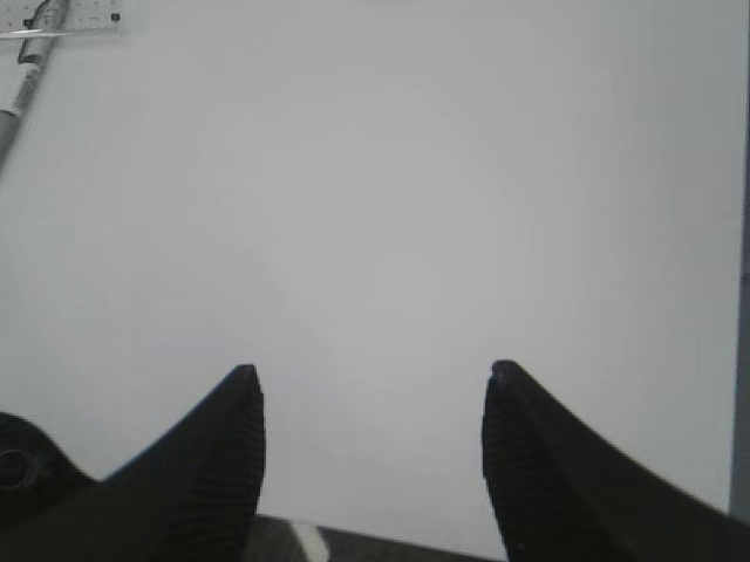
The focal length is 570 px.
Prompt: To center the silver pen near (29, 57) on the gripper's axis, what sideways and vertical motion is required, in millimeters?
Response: 199 mm left, 39 mm up

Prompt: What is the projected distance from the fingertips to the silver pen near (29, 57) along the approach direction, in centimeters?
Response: approximately 27.1 cm

